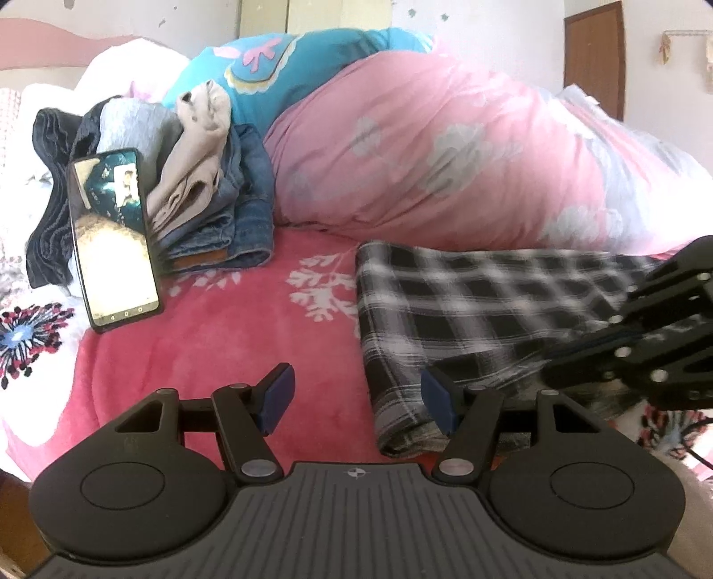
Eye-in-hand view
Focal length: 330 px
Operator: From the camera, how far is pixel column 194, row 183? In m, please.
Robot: about 0.256 m
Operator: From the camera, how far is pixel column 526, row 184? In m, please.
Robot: about 0.374 m
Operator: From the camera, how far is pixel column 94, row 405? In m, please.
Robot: about 0.158 m
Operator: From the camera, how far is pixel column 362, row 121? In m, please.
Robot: about 0.354 m
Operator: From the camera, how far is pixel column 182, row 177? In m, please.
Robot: about 0.255 m
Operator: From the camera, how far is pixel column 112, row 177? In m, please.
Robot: about 0.227 m
